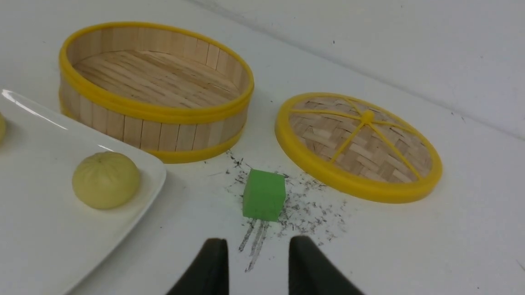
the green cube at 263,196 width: 0.040 meters
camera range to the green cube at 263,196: 0.390 meters
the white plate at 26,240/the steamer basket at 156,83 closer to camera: the white plate
